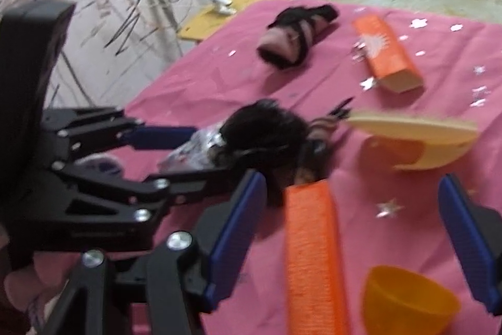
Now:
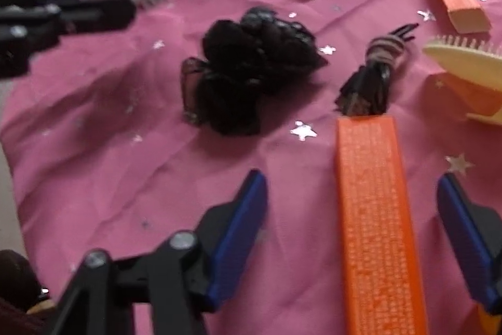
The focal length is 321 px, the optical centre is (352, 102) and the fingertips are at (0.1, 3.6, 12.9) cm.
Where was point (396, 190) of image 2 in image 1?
[326, 236]
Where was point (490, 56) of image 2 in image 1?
[397, 120]
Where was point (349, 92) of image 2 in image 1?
[295, 166]
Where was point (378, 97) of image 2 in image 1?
[322, 165]
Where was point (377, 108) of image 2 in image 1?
[321, 174]
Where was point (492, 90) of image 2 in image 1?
[413, 142]
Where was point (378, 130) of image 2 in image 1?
[315, 193]
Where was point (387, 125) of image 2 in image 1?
[322, 188]
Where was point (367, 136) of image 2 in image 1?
[306, 199]
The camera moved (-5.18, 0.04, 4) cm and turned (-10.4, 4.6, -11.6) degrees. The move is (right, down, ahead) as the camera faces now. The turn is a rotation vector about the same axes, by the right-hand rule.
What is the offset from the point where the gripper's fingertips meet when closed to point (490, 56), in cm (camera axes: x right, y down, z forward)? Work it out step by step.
In image 1: (397, 120)
Lens distortion: too large to triangulate
Estimated depth ~ 12.3 cm
Right of the camera ~ 5.7 cm
Down from the camera ~ -1.9 cm
Offset = (right, down, depth) - fingertips = (5.7, -1.9, 12.3) - (0.1, 3.6, 12.9) = (5.6, -5.5, -0.6) cm
Between the fingers? no
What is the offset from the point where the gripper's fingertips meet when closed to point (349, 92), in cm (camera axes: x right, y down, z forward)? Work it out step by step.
In image 1: (295, 166)
Lens distortion: small
Without the rotation = (295, 166) rotated by (10.4, -4.6, 11.6) degrees = (263, 93)
Disparity in x = 263 - 349 = -86 px
Pixels from centre = 263 - 352 = -89 px
Depth = (focal length * move right - pixels from centre * move ahead) / disparity = (321 * (-5.18) - (-89) * 4) / (-86) = (-1662.78 - (-356)) / (-86) = -1306.78 / (-86) = 15.2 cm
Right of the camera = (x - centre x) * depth / focal length = (349 - 352) * 15.2 / 321 = -0.1 cm
Down from the camera = (y - centre y) * depth / focal length = (92 - 102) * 15.2 / 321 = -0.5 cm
Offset = (right, down, depth) - fingertips = (-0.1, -0.5, 15.2) - (0.1, 3.6, 12.9) = (-0.2, -4.1, 2.3) cm
Between the fingers? no
